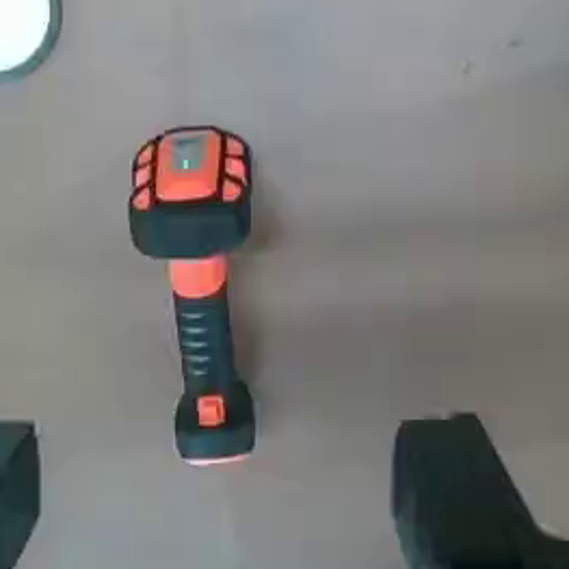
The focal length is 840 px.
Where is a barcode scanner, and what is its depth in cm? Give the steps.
Location: (193, 171)
Edge pixels: (188, 128), (194, 462)
Apparent span = sqrt((194 - 188)**2 + (462 - 128)**2) = 334 px
Physical span ~ 19.9 cm
Distance from the camera = focal length * physical span / apparent span = 840 * 19.9 / 334 = 50.0 cm
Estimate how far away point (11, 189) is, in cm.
55.6
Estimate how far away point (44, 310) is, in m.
0.56
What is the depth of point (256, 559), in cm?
57.3
